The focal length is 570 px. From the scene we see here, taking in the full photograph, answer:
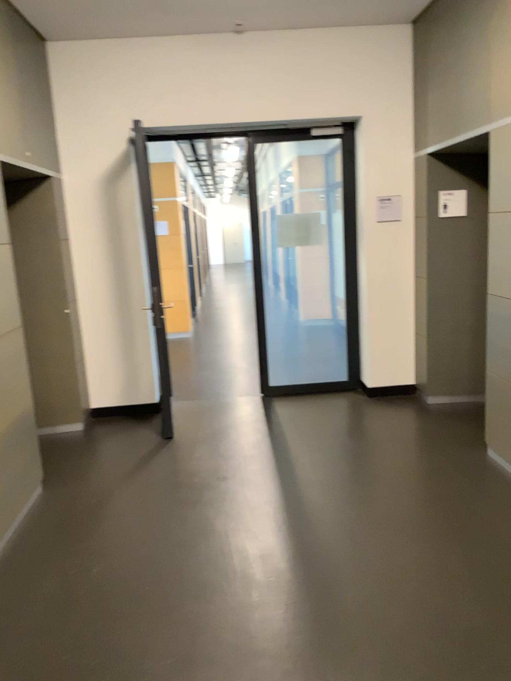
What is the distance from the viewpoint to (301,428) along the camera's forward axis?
14.8 feet

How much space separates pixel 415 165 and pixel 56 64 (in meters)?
3.10

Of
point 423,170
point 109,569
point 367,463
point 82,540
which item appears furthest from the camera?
point 423,170

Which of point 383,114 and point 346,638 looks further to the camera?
point 383,114

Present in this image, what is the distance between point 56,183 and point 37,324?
3.69ft

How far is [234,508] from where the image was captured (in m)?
3.30

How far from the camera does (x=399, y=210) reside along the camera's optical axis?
497 cm

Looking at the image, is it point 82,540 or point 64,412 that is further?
point 64,412

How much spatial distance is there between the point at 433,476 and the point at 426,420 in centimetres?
104

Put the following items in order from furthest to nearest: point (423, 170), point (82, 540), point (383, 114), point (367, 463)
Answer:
point (383, 114) > point (423, 170) > point (367, 463) > point (82, 540)

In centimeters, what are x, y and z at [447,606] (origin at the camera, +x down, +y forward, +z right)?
(114, 238, 80)

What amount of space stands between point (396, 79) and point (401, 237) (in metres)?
1.34

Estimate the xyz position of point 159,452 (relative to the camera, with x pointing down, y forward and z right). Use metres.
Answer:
(0.88, 4.21, -0.70)

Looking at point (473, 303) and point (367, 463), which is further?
point (473, 303)

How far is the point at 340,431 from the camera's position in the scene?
4.43 m

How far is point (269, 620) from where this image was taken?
236 cm

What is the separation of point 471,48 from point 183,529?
342 centimetres

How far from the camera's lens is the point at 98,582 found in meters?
2.68

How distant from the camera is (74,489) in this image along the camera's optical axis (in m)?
3.66

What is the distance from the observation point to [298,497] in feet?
11.1

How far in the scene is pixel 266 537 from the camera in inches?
117

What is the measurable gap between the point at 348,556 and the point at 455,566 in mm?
488

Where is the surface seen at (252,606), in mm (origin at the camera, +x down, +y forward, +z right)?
(1174, 2447, -6)
